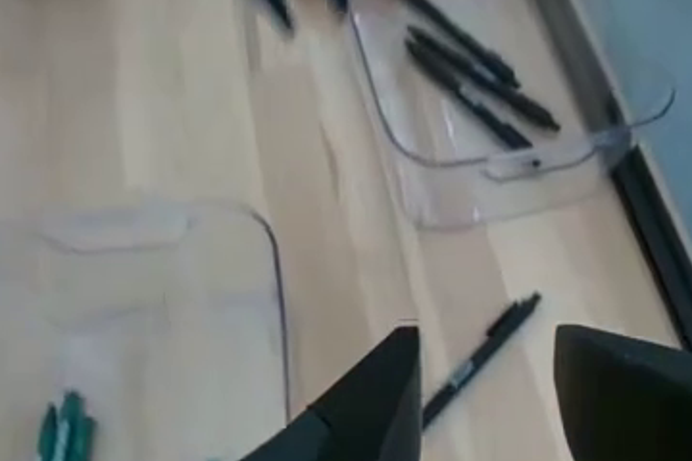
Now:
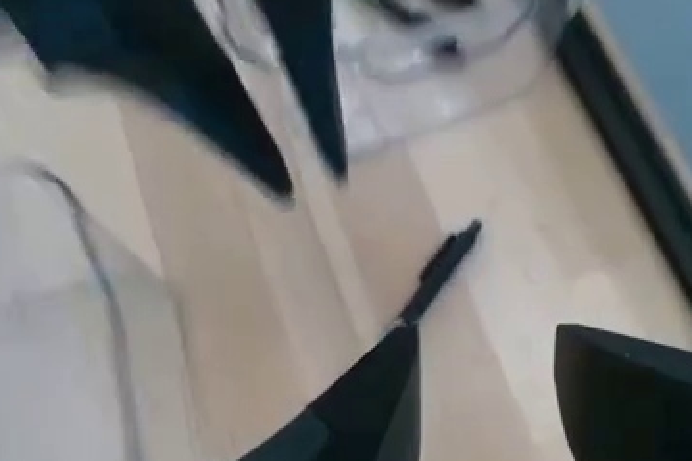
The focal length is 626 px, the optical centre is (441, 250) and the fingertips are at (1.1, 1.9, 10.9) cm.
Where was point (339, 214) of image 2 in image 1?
[426, 270]
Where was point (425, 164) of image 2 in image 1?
[499, 242]
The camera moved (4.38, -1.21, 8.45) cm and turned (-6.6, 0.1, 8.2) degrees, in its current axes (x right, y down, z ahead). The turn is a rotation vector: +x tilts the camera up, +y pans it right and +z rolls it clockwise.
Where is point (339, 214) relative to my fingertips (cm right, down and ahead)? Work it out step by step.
Same point in image 1: (426, 270)
Lens distortion: small
Without the rotation = (426, 270) rotated by (6.6, -0.1, -8.2) degrees = (423, 200)
Disparity in x = 423 - 339 = 84 px
Pixels from centre = 423 - 441 = -18 px
Depth = (focal length * move right - pixels from centre * move ahead) / disparity = (626 * 4.38 - (-18) * 8.45) / 84 = (2741.88 - (-152.1)) / 84 = 2893.98 / 84 = 34.5 cm
Right of the camera = (x - centre x) * depth / focal length = (339 - 441) * 34.5 / 626 = -5.6 cm
Down from the camera = (y - centre y) * depth / focal length = (214 - 250) * 34.5 / 626 = -2.0 cm
Offset = (right, down, depth) - fingertips = (-5.6, -2.0, 34.5) - (1.1, 1.9, 10.9) = (-6.7, -3.9, 23.6) cm
Between the fingers? no
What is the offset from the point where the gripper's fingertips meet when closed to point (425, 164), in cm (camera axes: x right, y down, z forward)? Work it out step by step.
Same point in image 1: (499, 242)
Lens distortion: small
Without the rotation = (499, 242) rotated by (6.6, -0.1, -8.2) degrees = (491, 161)
Disparity in x = 491 - 425 = 66 px
Pixels from centre = 491 - 441 = 50 px
Depth = (focal length * move right - pixels from centre * move ahead) / disparity = (626 * 4.38 - 50 * 8.45) / 66 = (2741.88 - 422.5) / 66 = 2319.38 / 66 = 35.1 cm
Right of the camera = (x - centre x) * depth / focal length = (425 - 441) * 35.1 / 626 = -0.9 cm
Down from the camera = (y - centre y) * depth / focal length = (164 - 250) * 35.1 / 626 = -4.8 cm
Offset = (right, down, depth) - fingertips = (-0.9, -4.8, 35.1) - (1.1, 1.9, 10.9) = (-2.0, -6.7, 24.2) cm
Between the fingers? no
